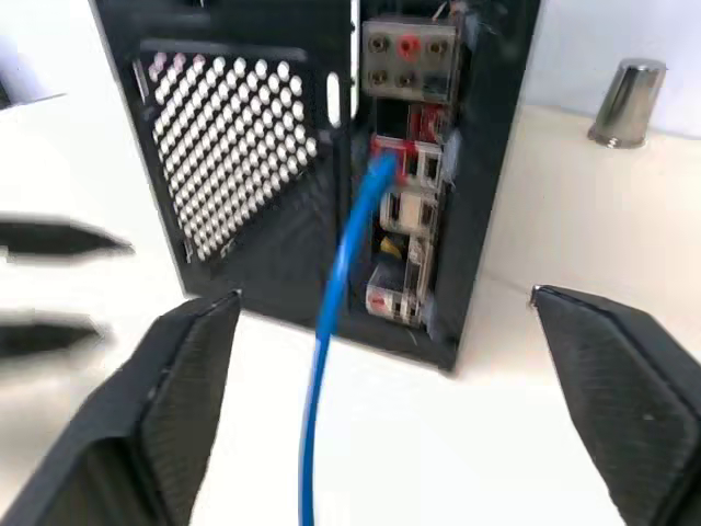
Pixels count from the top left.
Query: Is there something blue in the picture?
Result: Yes, there is
Query: So how much further back is the surface at <472, 426> than the surface at <631, 339>, then (m)? A rough figure will do.
Result: 0.15
Query: Is the separation between the metal cylinder seen at <627, 101> and the camera under 0.2 m? Yes or no?
Result: no
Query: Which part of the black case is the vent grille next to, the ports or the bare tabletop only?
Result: Next to the ports
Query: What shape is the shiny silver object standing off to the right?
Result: It is roughly a cylinder, slightly wider at its base.
Query: Out of the port seen at <394, 152> and the surface at <225, 169>, which one is the farther away?
Result: surface at <225, 169>
Query: Range to the surface at <282, 65> (m)? A rough figure will do.
Result: 0.18
